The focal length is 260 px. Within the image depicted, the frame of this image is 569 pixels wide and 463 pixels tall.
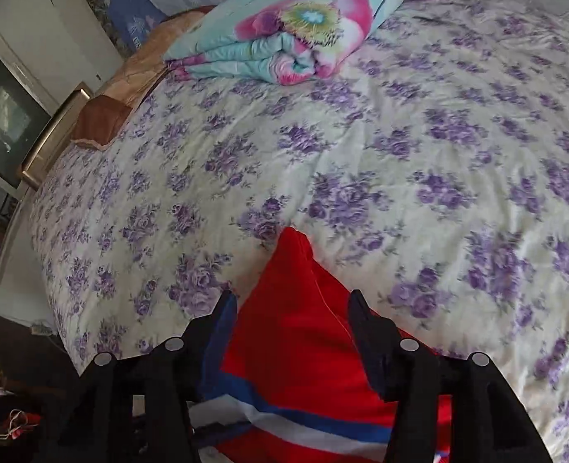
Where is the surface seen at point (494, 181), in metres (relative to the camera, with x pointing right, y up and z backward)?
(0.210, 0.051, -0.188)

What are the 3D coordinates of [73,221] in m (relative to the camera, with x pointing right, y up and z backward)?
(-0.431, 0.020, -0.390)

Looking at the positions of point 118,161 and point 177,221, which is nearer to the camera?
point 177,221

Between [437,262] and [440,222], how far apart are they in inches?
1.48

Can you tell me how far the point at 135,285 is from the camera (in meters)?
0.264

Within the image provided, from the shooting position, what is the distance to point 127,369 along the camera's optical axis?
2.55 inches

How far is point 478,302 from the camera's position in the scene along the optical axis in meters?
0.157

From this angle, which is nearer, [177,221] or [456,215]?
[456,215]

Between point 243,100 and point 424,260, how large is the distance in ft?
1.090

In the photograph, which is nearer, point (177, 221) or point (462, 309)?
point (462, 309)

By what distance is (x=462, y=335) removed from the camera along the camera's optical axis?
0.497 ft

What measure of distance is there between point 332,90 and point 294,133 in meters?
0.093

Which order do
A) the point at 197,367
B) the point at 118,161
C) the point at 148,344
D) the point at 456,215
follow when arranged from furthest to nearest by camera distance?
the point at 118,161 → the point at 148,344 → the point at 456,215 → the point at 197,367

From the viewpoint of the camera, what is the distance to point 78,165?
0.509 m

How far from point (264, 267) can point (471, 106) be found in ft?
1.058

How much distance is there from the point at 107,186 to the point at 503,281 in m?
0.575

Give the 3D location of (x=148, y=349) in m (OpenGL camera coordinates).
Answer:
(-0.142, -0.121, -0.217)

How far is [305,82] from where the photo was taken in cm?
31.8

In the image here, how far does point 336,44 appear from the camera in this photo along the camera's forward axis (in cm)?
27.1

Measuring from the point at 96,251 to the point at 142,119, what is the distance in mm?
290

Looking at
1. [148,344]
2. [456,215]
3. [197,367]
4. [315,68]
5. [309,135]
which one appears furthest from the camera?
[315,68]

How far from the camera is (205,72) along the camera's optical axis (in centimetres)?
42.1

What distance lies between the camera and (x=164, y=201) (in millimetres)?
310
